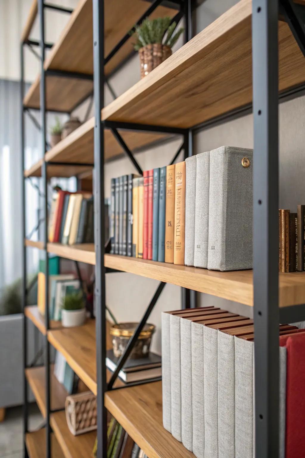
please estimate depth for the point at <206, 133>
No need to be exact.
Estimated at 174 centimetres.
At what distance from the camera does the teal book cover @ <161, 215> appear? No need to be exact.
146 centimetres.
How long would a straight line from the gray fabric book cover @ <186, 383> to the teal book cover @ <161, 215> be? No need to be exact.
roughly 39 centimetres
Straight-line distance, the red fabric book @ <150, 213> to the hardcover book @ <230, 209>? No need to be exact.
It's about 32 centimetres.
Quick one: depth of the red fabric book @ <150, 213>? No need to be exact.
Somewhere near 152 centimetres.
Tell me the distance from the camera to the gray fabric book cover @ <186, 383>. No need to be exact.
It's 134 centimetres away.
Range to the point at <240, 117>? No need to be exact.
That's 159 centimetres.
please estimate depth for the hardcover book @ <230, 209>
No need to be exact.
Somewhere near 124 centimetres.
